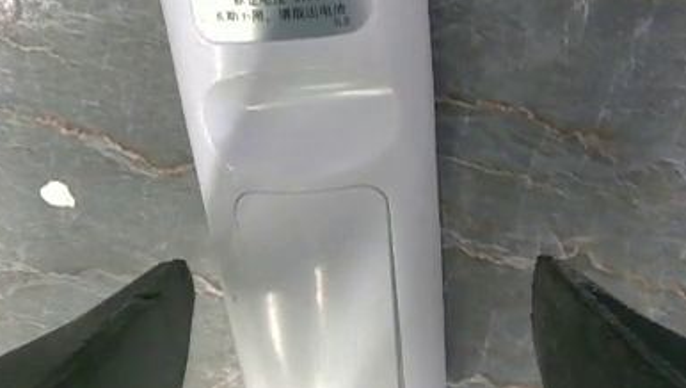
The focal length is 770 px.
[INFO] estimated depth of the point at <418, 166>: 136 mm.
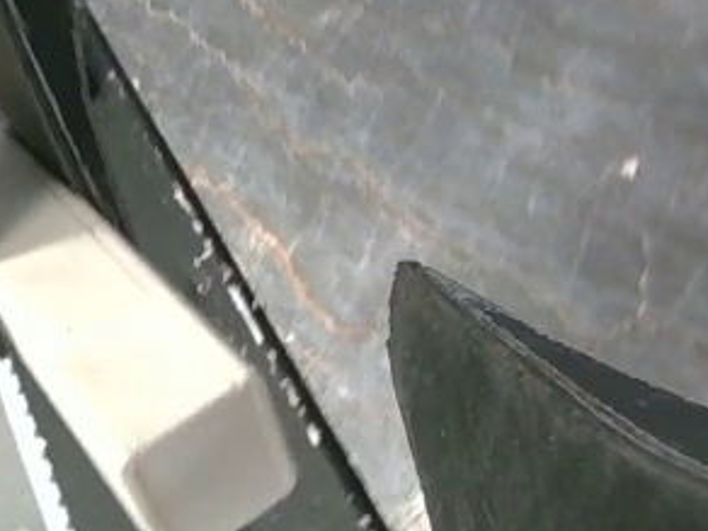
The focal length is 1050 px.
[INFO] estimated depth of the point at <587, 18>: 338 mm.
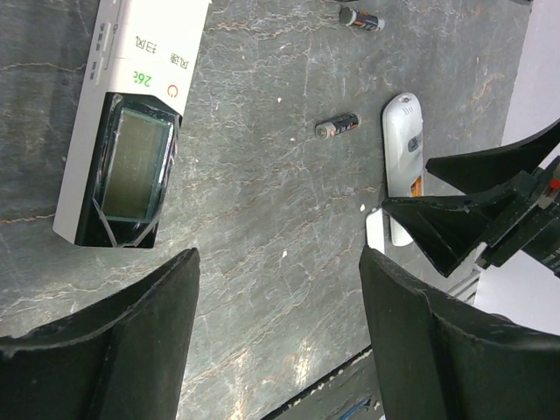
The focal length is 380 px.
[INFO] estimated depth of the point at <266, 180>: 217 mm.
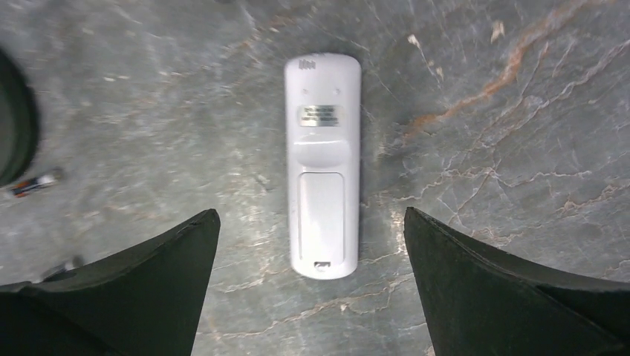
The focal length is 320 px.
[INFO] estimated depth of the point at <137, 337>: 81 mm.
